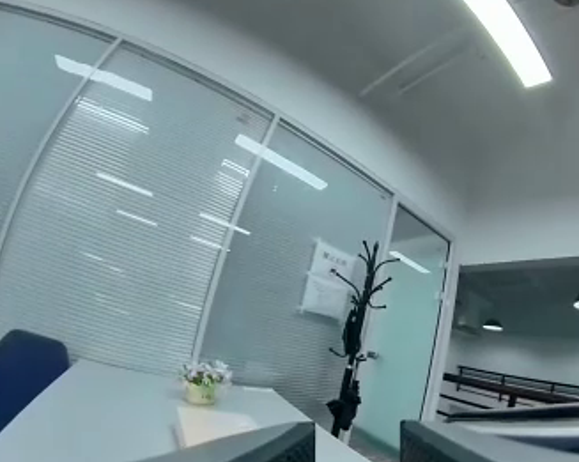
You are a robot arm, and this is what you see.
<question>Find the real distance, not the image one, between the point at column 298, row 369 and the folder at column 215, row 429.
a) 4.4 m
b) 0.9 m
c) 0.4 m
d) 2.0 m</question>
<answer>b</answer>
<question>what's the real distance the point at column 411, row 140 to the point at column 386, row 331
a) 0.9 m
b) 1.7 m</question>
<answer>b</answer>
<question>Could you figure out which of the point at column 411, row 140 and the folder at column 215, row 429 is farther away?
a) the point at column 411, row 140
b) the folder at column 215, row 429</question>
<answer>a</answer>
